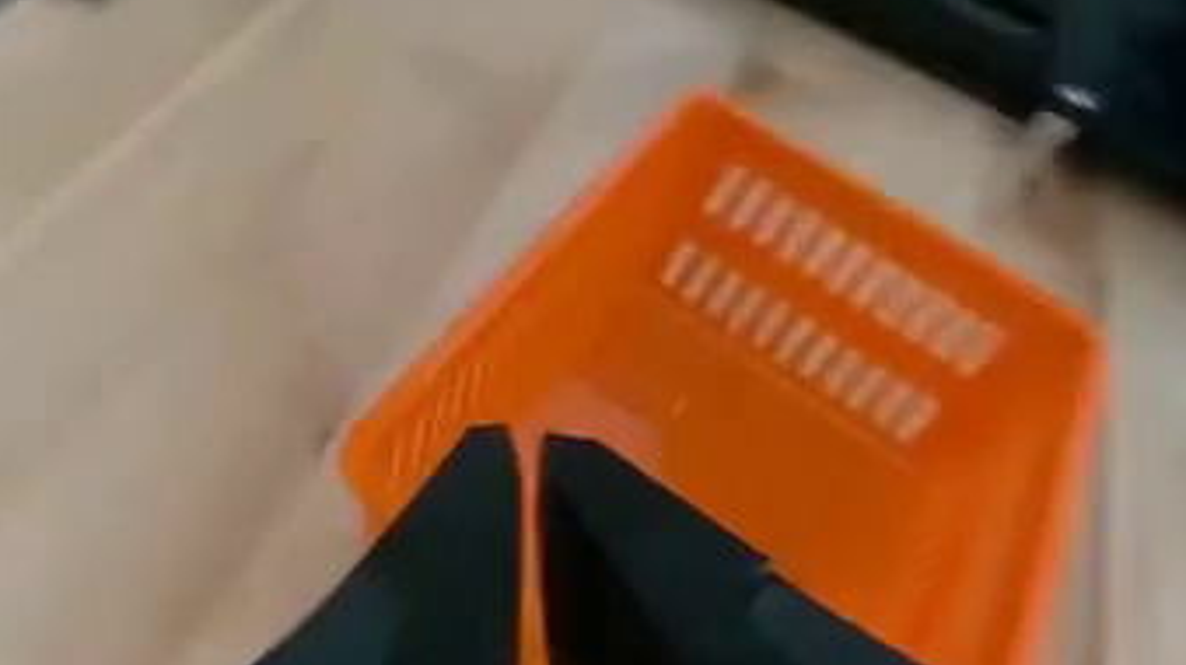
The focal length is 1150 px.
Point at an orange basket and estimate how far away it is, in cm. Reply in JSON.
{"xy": [743, 323], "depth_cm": 29.4}
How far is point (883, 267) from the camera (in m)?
0.270
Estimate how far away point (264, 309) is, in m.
0.273
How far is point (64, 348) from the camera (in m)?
0.251
